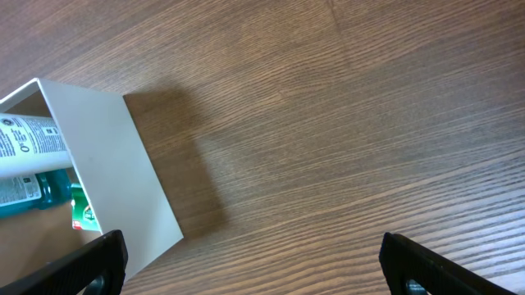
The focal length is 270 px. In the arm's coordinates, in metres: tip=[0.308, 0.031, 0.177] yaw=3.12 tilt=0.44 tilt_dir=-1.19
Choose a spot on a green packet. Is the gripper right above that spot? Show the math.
Green packet: at (84, 221)
Where the gripper would land: (293, 174)
Offset right in the picture ≈ -0.235 m
Offset up in the picture ≈ -0.059 m
Picture right, in the arm's axes = (cos(yaw), sin(yaw)) = (cos(3.12), sin(3.12)) = (-1.000, 0.022)
Picture up, in the arm's axes = (-sin(yaw), cos(yaw)) = (-0.022, -1.000)
Move = offset right * picture right + offset up * picture up = -0.235 * (-1.000, 0.022) + (-0.059) * (-0.022, -1.000) = (0.236, 0.054) m
Target = tip + move = (0.308, 0.031) + (0.236, 0.054) = (0.544, 0.085) m
Distance to move = sqrt(0.236^2 + 0.054^2) = 0.242 m
Lined up (within 0.02 m)? 0.242 >= 0.02, so no
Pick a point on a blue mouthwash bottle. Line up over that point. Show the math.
Blue mouthwash bottle: at (38, 191)
Where the gripper would land: (293, 174)
Offset right in the picture ≈ -0.280 m
Offset up in the picture ≈ -0.023 m
Picture right, in the arm's axes = (cos(yaw), sin(yaw)) = (cos(3.12), sin(3.12)) = (-1.000, 0.022)
Picture up, in the arm's axes = (-sin(yaw), cos(yaw)) = (-0.022, -1.000)
Move = offset right * picture right + offset up * picture up = -0.280 * (-1.000, 0.022) + (-0.023) * (-0.022, -1.000) = (0.281, 0.017) m
Target = tip + move = (0.308, 0.031) + (0.281, 0.017) = (0.589, 0.048) m
Distance to move = sqrt(0.281^2 + 0.017^2) = 0.282 m
Lined up before the move (within 0.02 m)? 0.282 >= 0.02, so no
